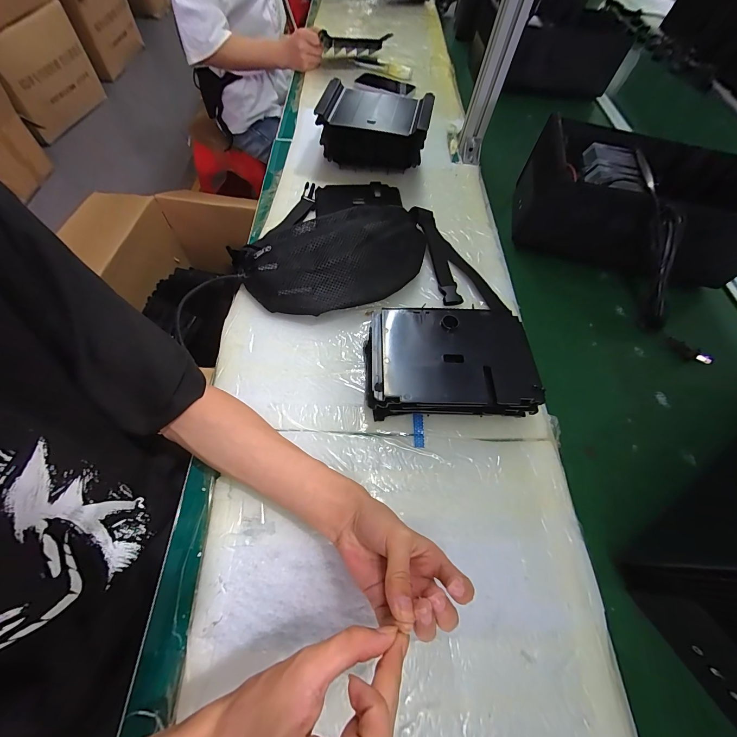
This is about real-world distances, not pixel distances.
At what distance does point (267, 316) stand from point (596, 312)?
0.526 metres

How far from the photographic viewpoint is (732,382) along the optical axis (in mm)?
464

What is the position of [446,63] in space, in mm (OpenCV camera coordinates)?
(216, -848, 892)

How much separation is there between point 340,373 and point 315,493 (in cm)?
16.1

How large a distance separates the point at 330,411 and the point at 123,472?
211 mm

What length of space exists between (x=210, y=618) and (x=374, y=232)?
1.585 feet

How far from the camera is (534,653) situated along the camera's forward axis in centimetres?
29.6

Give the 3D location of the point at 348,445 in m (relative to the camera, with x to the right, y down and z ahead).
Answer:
(-0.023, 0.091, 0.378)

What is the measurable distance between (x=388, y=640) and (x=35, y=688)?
0.301 m

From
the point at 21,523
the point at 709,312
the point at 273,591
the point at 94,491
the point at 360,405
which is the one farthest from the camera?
the point at 709,312

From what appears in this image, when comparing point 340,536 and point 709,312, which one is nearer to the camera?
point 340,536

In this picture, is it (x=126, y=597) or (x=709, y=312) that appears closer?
(x=126, y=597)

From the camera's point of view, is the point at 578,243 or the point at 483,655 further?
the point at 578,243

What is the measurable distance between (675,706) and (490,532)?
20.9cm

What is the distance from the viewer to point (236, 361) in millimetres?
423

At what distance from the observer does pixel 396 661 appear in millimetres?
198

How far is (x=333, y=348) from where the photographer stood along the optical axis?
1.449 ft

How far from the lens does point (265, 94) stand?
1040mm

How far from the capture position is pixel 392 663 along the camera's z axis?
0.196 metres

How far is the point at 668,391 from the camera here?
459 mm

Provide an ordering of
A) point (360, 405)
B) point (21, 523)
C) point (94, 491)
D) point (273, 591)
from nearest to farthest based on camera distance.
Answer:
1. point (21, 523)
2. point (94, 491)
3. point (273, 591)
4. point (360, 405)

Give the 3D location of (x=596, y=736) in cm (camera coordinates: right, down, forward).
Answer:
(19.1, 30.9, 26.9)

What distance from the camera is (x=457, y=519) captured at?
1.138 ft
